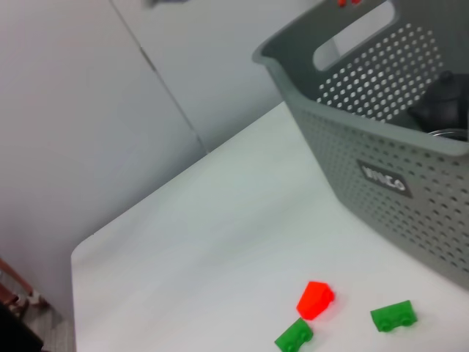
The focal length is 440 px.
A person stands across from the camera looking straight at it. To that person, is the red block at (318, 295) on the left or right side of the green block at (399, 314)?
right
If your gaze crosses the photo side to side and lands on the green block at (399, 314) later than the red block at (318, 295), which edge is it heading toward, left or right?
right
